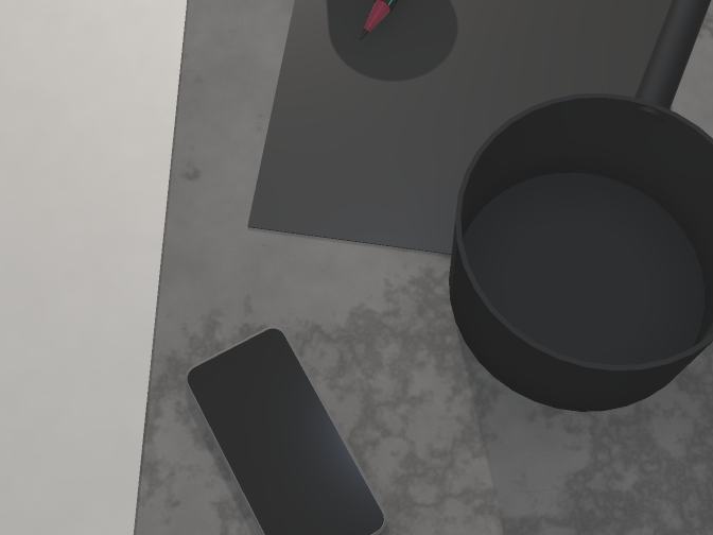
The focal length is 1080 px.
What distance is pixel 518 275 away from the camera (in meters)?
0.692

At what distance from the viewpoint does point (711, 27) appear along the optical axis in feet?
2.516

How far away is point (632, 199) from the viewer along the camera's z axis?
0.711m

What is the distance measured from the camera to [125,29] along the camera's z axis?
1.553 meters

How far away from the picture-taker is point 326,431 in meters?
0.652

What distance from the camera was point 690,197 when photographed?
674 mm

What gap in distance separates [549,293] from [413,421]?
0.393 ft

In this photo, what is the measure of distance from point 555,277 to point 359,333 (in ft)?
0.428

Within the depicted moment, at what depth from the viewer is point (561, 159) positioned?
2.304 ft

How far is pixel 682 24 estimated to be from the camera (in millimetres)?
643

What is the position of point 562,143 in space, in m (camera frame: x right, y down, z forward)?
(0.130, -0.078, 0.683)

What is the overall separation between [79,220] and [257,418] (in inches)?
33.72

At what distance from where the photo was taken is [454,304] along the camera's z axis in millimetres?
670

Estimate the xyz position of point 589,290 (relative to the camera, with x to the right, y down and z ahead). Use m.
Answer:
(0.148, 0.014, 0.687)

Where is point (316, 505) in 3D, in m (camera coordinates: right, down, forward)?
(-0.023, 0.140, 0.635)

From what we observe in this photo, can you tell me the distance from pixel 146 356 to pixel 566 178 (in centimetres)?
78.3

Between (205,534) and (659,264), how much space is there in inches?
12.97
